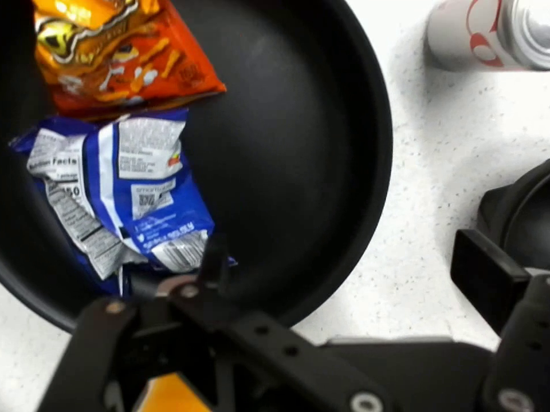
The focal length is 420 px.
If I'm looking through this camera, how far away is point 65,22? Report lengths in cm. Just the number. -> 21.9
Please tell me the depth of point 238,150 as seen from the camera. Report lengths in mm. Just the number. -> 311
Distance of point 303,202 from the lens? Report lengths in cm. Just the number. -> 32.1
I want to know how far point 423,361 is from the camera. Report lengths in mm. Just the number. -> 88
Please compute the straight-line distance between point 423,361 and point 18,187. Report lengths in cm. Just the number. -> 30.5
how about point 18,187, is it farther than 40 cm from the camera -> No.
